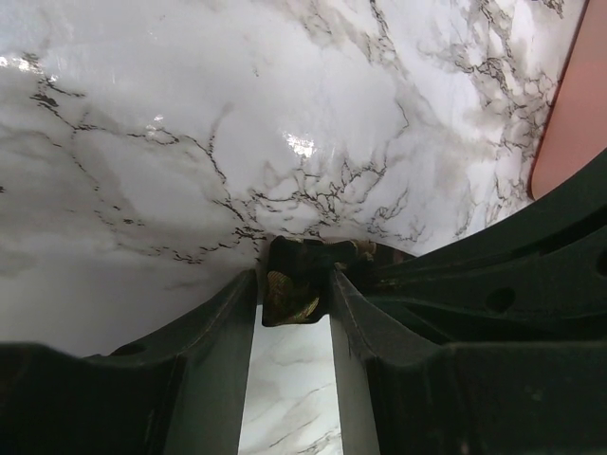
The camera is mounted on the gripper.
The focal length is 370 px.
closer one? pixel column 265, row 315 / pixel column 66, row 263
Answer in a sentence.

Of pixel column 265, row 315 and pixel column 66, row 263, the one in front from the camera's view is pixel column 66, row 263.

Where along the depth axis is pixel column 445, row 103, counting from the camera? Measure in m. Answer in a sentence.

The camera depth at pixel column 445, row 103 is 0.210 m.

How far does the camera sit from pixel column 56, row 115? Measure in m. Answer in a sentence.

From the viewpoint of this photo, pixel column 56, row 115 is 0.100 m away.

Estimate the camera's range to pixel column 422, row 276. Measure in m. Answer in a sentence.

The camera sees pixel column 422, row 276 at a depth of 0.142 m.

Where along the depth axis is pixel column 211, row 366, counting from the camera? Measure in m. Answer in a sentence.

The estimated depth of pixel column 211, row 366 from the camera is 0.080 m.

